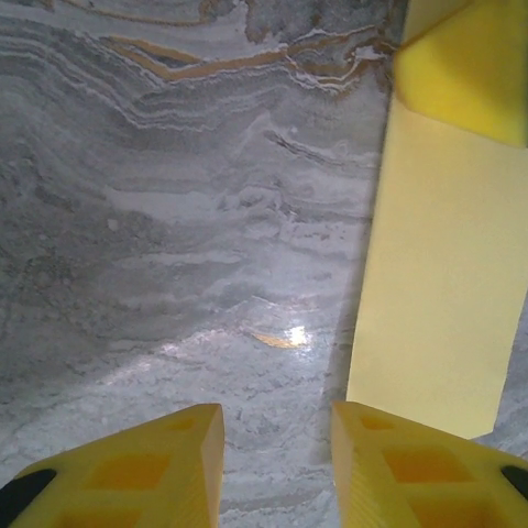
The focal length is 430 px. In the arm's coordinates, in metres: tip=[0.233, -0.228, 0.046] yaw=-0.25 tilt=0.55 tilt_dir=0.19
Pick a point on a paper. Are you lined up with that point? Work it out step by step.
Paper: at (463, 209)
Going straight down, the gripper lands at: (217, 365)
Gap right in the image ≈ 0.095 m
Gap up in the image ≈ 0.039 m
Image right, in the arm's axes = (cos(yaw), sin(yaw)) = (cos(-0.25), sin(-0.25)) = (0.969, -0.247)
Image up, in the arm's axes = (-sin(yaw), cos(yaw)) = (0.247, 0.969)
Move = gap right × image right + gap up × image up = 0.095 × (0.969, -0.247) + 0.039 × (0.247, 0.969) = (0.102, 0.014) m
Target = tip + move = (0.233, -0.228) + (0.102, 0.014) = (0.335, -0.214) m
Distance to move = √(0.102² + 0.014²) = 0.103 m
Lined up (within 0.02 m)? 0.103 ≥ 0.02, so no
